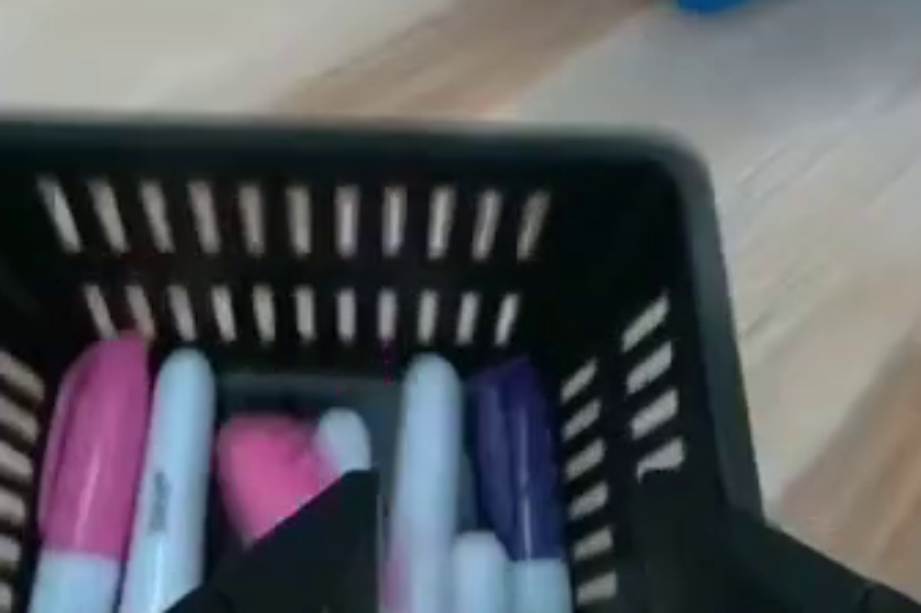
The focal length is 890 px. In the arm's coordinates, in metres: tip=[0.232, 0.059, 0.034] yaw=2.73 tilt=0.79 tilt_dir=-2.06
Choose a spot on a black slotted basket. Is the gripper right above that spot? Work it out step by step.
Black slotted basket: at (281, 147)
Spot straight below the gripper: (489, 564)
Gap right in the picture ≈ -0.031 m
Gap up in the picture ≈ 0.046 m
Picture right, in the arm's axes = (cos(yaw), sin(yaw)) = (cos(2.73), sin(2.73)) = (-0.916, 0.400)
Picture up, in the arm's axes = (-sin(yaw), cos(yaw)) = (-0.400, -0.916)
Move = gap right × picture right + gap up × picture up = -0.031 × (-0.916, 0.400) + 0.046 × (-0.400, -0.916) = (0.010, -0.055) m
Target = tip + move = (0.232, 0.059) + (0.010, -0.055) = (0.242, 0.004) m
Distance to move = √(0.010² + (-0.055)²) = 0.056 m
Lined up (within 0.02 m)? 0.056 ≥ 0.02, so no
